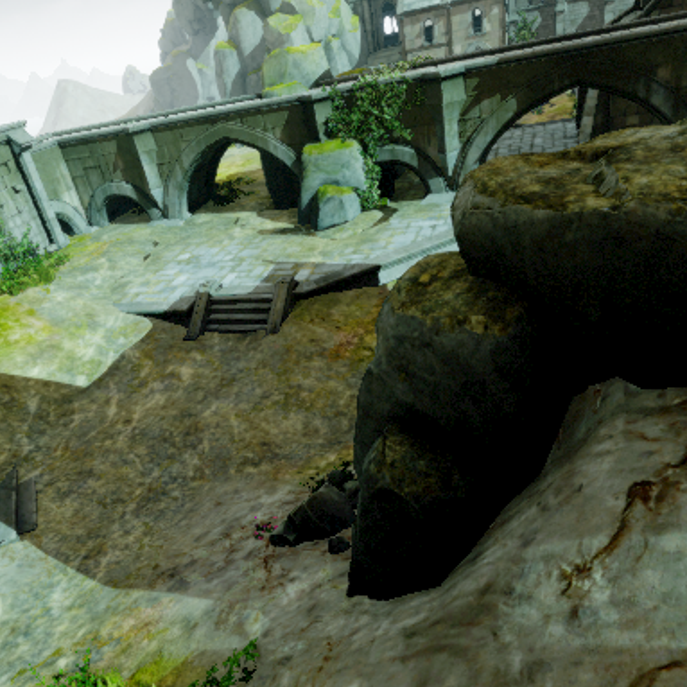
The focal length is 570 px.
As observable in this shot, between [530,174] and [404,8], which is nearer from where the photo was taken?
[530,174]

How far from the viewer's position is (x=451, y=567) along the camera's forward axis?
17.7 ft

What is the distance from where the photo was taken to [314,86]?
27157 mm

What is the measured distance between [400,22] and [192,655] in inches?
2139

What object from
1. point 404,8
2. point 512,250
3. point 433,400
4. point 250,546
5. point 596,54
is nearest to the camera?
point 512,250

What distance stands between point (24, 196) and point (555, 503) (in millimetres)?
28794

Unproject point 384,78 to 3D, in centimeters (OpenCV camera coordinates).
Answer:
(150, -1048, 2312)

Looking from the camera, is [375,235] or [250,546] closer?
[250,546]

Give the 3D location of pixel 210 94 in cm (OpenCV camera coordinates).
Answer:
(-1763, -3255, 7392)

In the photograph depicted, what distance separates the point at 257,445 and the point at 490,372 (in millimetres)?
10337

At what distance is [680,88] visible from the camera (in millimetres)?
20997

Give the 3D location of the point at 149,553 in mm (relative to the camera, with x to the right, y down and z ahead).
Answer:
(-3911, 4199, 11074)

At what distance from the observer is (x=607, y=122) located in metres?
28.9

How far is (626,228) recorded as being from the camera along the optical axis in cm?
416

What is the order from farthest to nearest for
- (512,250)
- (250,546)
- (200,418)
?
(200,418), (250,546), (512,250)

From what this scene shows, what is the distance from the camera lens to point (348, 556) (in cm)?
818

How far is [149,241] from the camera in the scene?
2706 centimetres

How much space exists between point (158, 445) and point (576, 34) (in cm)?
2222

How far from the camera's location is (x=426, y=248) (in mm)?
20551

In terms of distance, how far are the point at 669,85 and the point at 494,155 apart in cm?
939

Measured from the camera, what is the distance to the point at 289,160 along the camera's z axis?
25.7 meters

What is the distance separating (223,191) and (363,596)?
97.8ft
